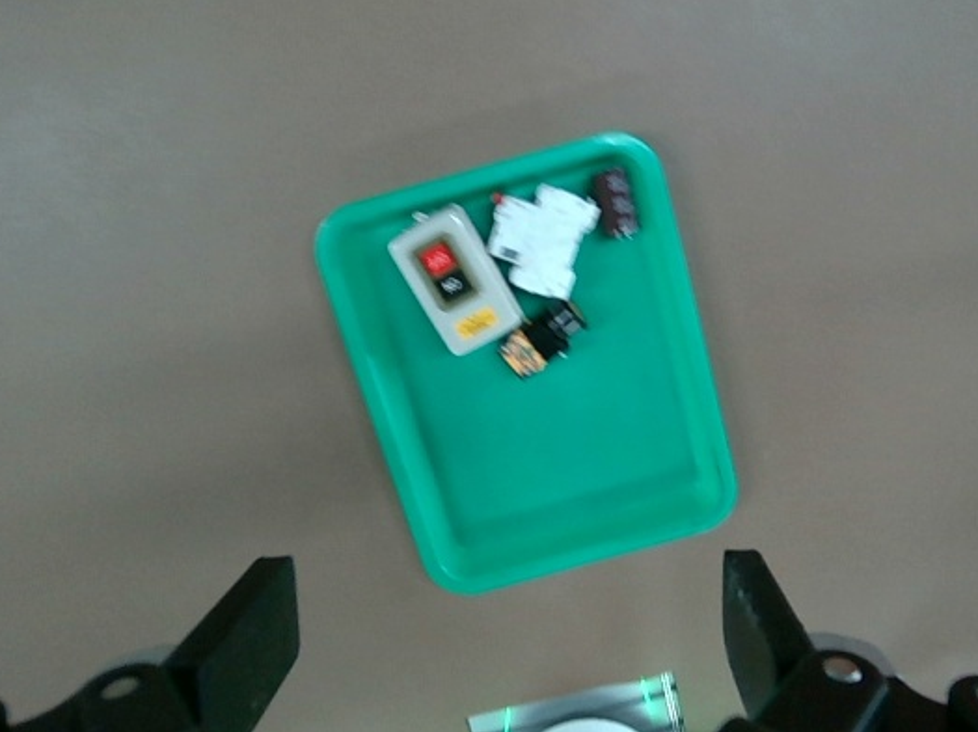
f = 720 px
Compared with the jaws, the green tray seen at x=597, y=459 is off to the right.
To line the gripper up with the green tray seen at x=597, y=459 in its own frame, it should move 4.1 cm to the right and 11.3 cm down.
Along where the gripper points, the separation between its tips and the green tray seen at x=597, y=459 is 43.0 cm.
